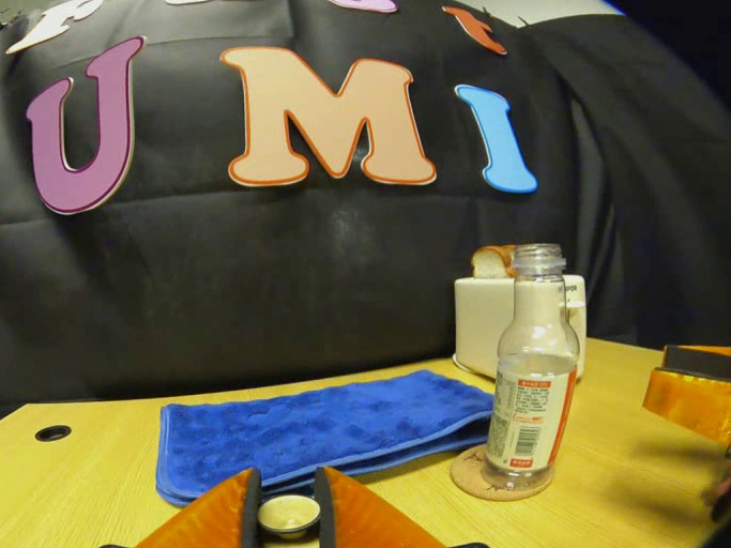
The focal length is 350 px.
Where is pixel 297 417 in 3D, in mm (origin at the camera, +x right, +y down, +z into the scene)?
(-59, 149, 281)

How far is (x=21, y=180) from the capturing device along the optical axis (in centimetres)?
32.1

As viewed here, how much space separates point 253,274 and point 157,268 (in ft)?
0.459

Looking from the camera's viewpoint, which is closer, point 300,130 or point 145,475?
point 145,475

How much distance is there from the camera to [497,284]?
1.492ft

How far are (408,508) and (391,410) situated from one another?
11.4cm

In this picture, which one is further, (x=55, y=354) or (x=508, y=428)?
(x=55, y=354)

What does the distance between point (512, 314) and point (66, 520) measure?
531 mm

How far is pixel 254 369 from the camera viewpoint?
48.0 cm

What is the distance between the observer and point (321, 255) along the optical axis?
0.507 meters

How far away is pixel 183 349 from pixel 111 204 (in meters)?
0.273

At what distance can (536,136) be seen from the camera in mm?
706

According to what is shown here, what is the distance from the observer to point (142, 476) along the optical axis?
0.652 ft

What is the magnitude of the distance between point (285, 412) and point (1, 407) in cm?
52.2

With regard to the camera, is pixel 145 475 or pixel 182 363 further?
pixel 182 363

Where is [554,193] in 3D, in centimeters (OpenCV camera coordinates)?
(45.6, -22.9, 70.5)

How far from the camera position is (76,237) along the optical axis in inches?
14.47

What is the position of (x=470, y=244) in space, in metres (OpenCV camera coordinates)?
(0.192, -0.064, 0.603)

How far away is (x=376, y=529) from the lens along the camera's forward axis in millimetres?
87

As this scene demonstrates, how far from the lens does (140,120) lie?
39.5 centimetres

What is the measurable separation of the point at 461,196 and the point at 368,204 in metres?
0.189
